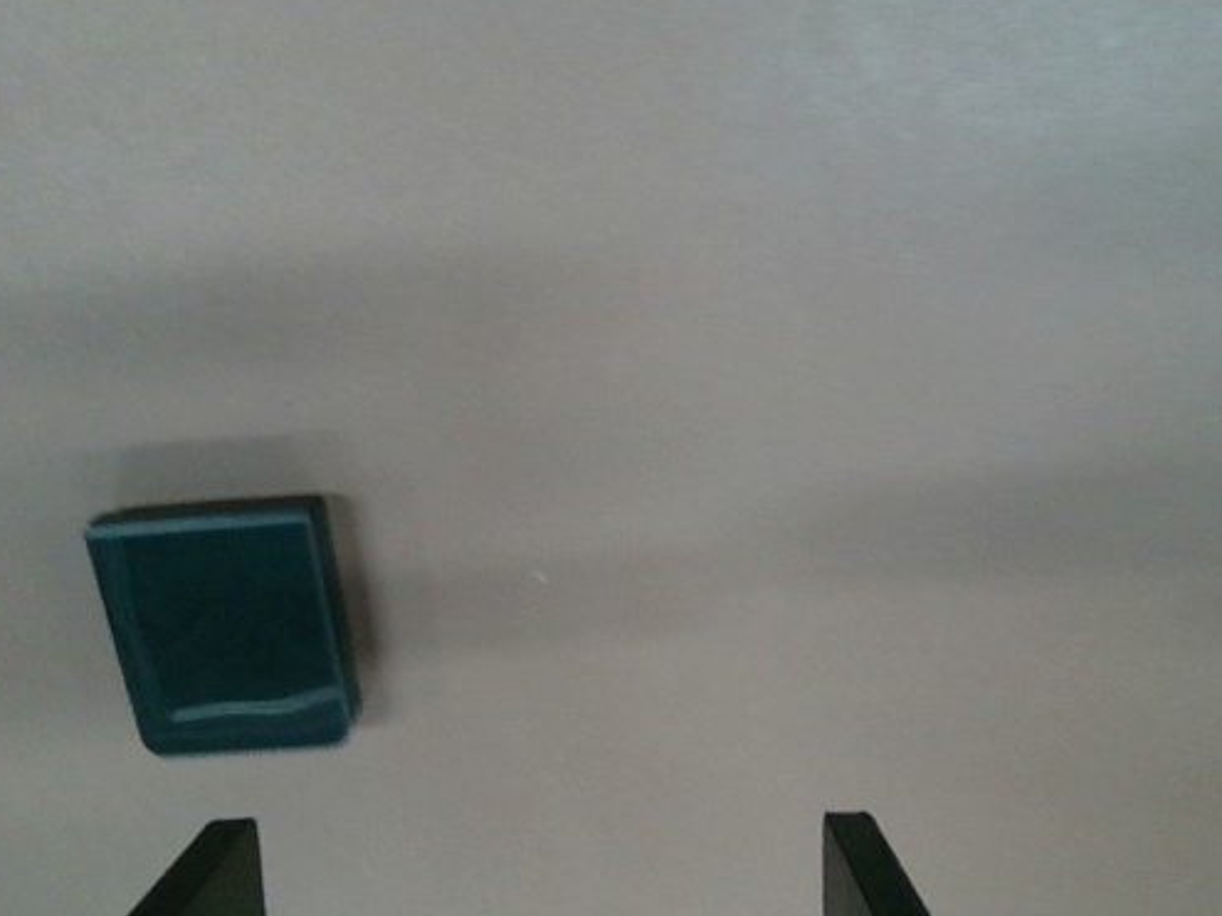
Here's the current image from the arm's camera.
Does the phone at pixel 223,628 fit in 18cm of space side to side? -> Yes.
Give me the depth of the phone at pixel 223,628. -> 29.5cm.
